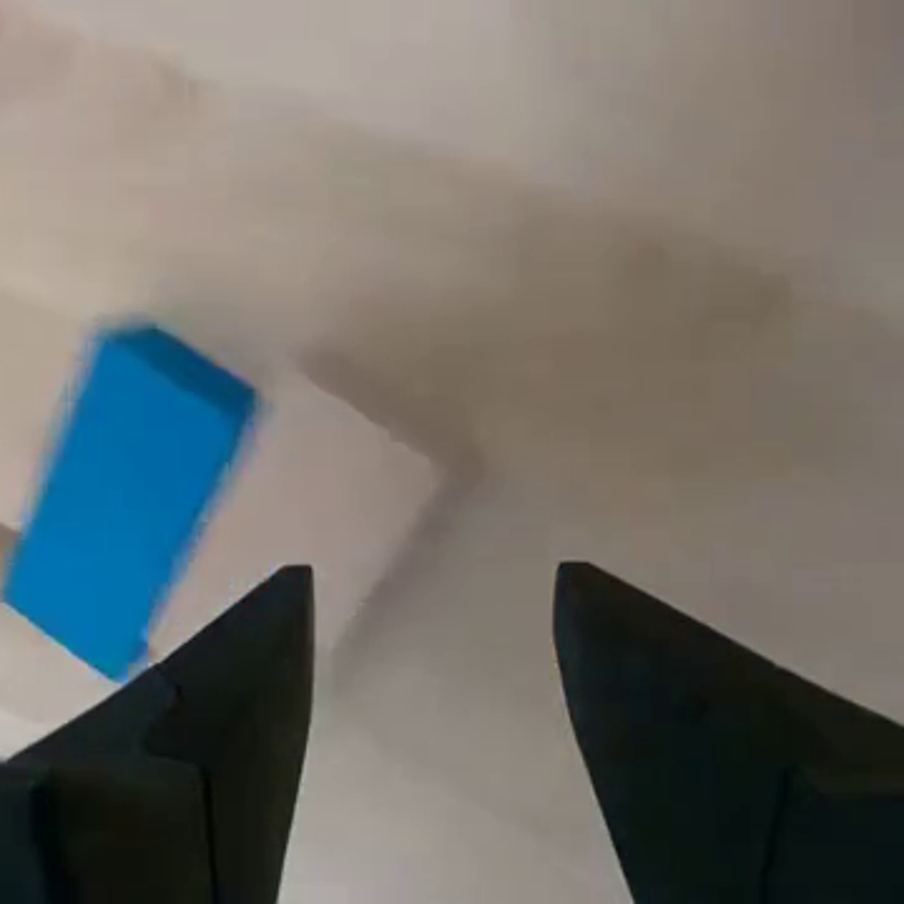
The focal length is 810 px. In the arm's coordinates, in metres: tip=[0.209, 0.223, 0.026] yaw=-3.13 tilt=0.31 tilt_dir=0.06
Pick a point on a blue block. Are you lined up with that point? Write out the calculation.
Blue block: at (161, 410)
Spot straight below the gripper: (469, 506)
Gap right in the picture ≈ -0.052 m
Gap up in the picture ≈ 0.015 m
Picture right, in the arm's axes = (cos(yaw), sin(yaw)) = (cos(-3.13), sin(-3.13)) = (-1.000, -0.012)
Picture up, in the arm's axes = (-sin(yaw), cos(yaw)) = (0.012, -1.000)
Move = gap right * picture right + gap up * picture up = -0.052 * (-1.000, -0.012) + 0.015 * (0.012, -1.000) = (0.052, -0.014) m
Goal = tip + move = (0.209, 0.223) + (0.052, -0.014) = (0.261, 0.209) m
Length of the move = sqrt(0.052^2 + (-0.014)^2) = 0.054 m
Lined up (within 0.02 m)? 0.054 >= 0.02, so no
